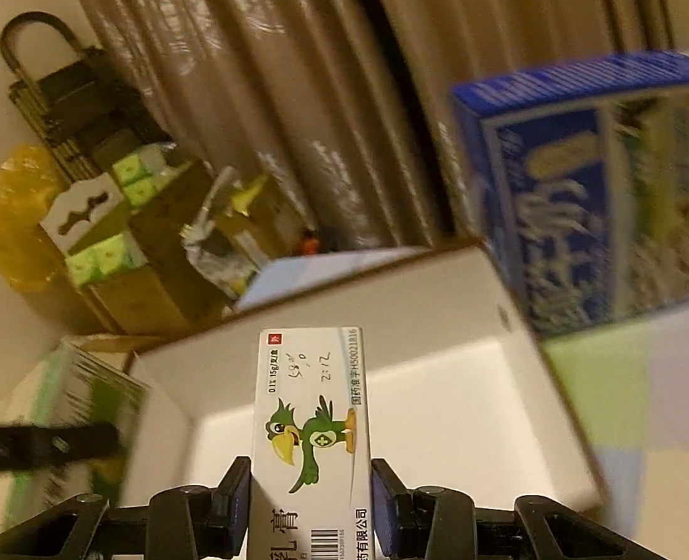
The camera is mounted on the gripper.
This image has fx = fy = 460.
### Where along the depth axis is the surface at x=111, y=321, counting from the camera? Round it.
Approx. 1.34 m

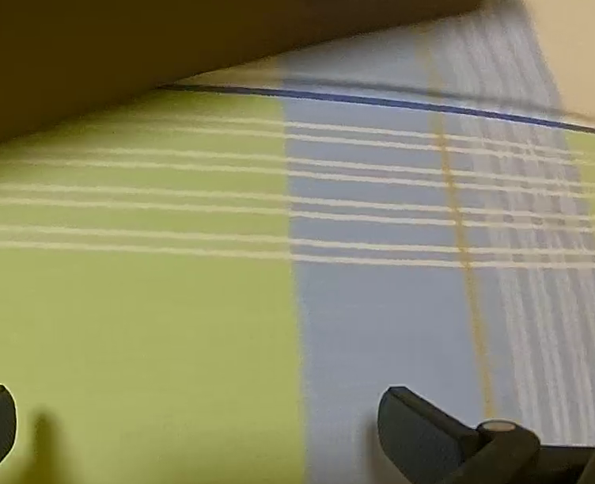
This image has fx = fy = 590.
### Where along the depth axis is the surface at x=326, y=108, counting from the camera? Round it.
Approx. 0.24 m

